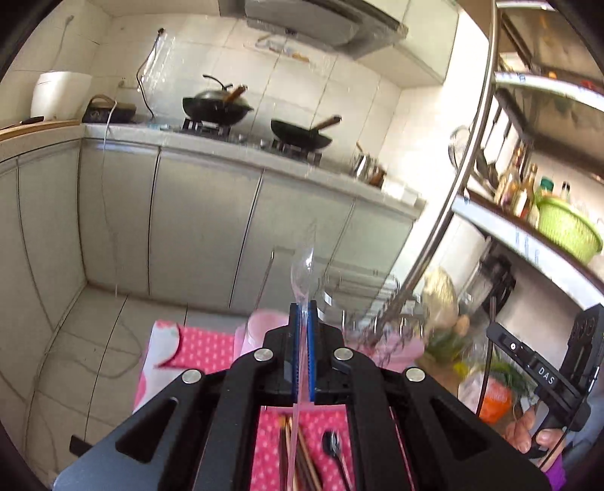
How far back from the spot at pixel (470, 277) is the spot at pixel (353, 170) along the optical axis? (in cm) Format: JSON -> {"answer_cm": 54.7}
Work out how far the spot at pixel (152, 312) is from the camera's viewpoint. (in cm) Format: JSON -> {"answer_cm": 87.6}
Give me the depth of the spot at pixel (382, 117). (in cm) Format: JSON -> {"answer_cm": 130.7}
Camera distance of the spot at pixel (393, 127)? (in cm) Format: JSON -> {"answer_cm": 130.2}
When you look at this picture and think about how far things are from the camera, which would you say is nearer, the spot at pixel (486, 136) or the spot at pixel (339, 412)? Format: JSON -> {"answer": "spot at pixel (339, 412)"}
